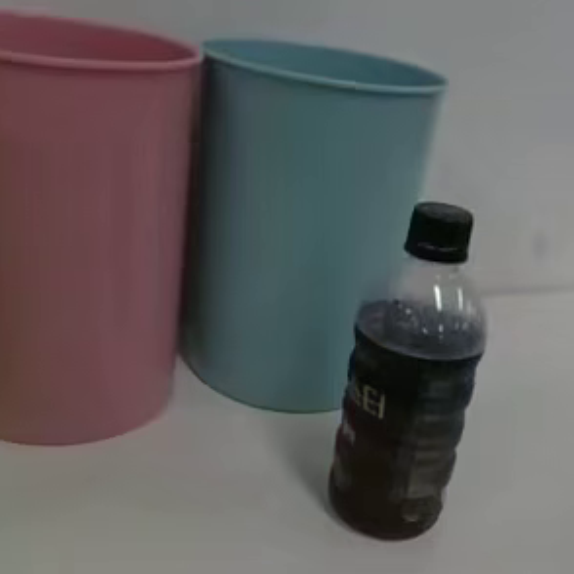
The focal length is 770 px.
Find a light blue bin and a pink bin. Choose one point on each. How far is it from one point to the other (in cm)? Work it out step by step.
Light blue bin: pixel (297, 186), depth: about 45.8 cm
Pink bin: pixel (51, 200), depth: about 39.0 cm
Gap across the image: about 12.4 cm
Depth gap = 45.8 - 39.0 = 6.8 cm
Straight-line distance = sqrt(gap across the image^2 + depth gap^2) = sqrt(12.4^2 + 6.8^2) = 14.1 cm
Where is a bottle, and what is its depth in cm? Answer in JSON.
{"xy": [412, 368], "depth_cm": 37.9}
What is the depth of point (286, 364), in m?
0.521
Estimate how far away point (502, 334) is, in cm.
70.9
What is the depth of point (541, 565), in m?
0.436
